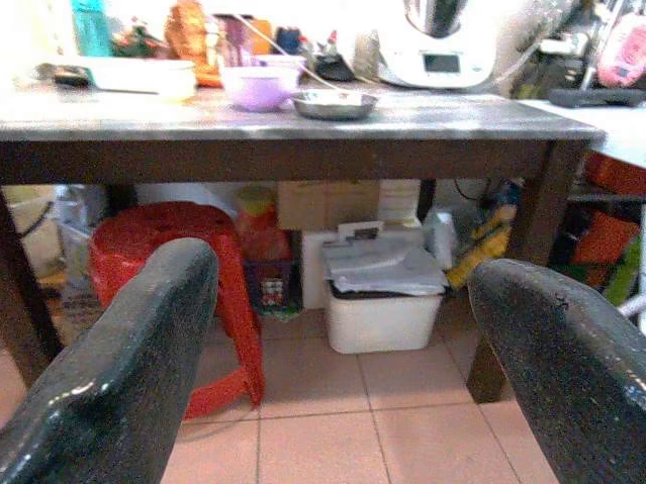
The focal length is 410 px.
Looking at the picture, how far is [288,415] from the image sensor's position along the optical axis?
100.8 cm

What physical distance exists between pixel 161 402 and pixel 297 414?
3.359ft

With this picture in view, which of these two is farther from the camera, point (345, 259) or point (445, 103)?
point (345, 259)

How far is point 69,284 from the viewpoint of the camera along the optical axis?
1150mm

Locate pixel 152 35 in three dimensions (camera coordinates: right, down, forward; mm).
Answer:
(-429, -518, 1027)

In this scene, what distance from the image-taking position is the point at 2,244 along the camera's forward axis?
70.5 cm

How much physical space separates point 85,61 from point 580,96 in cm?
106.4

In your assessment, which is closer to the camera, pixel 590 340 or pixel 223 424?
pixel 590 340

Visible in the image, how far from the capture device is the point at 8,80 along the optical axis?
3.541 feet

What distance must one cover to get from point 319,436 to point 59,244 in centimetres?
92.7

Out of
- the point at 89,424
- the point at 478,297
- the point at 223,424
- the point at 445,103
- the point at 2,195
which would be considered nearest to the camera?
the point at 89,424

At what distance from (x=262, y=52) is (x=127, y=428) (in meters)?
1.195

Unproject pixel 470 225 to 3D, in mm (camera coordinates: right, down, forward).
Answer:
(463, -51, 1283)

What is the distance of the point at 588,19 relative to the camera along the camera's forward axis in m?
0.984

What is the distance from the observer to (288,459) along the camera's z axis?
2.994ft

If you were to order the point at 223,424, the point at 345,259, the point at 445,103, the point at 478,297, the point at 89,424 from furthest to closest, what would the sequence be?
the point at 345,259
the point at 223,424
the point at 445,103
the point at 478,297
the point at 89,424

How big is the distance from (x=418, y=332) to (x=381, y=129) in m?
0.712

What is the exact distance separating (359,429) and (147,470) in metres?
1.005

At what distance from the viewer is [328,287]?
1.091 metres

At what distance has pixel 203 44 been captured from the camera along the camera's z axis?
3.488 ft

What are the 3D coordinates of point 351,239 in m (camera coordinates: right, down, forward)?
(0.084, -0.006, 1.209)

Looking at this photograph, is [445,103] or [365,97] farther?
[445,103]

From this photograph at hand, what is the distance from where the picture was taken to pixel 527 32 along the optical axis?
1.151 metres
